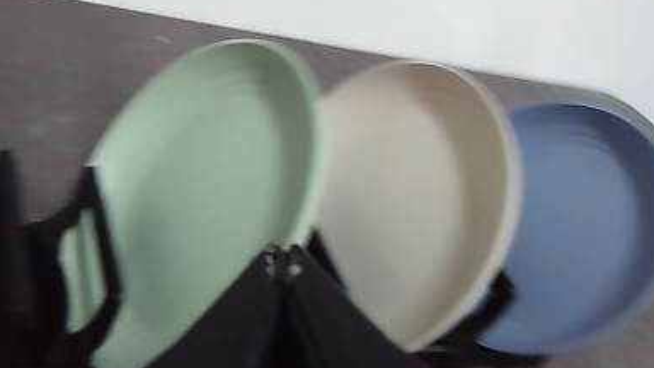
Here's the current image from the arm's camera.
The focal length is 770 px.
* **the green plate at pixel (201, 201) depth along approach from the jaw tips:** 29.2 cm
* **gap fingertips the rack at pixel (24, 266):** 28.2 cm
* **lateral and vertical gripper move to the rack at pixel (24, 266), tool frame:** 12.6 cm left / 13.1 cm down
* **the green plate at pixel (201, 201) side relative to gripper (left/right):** Left
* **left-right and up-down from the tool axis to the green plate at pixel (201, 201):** 4.7 cm left / 13.5 cm down
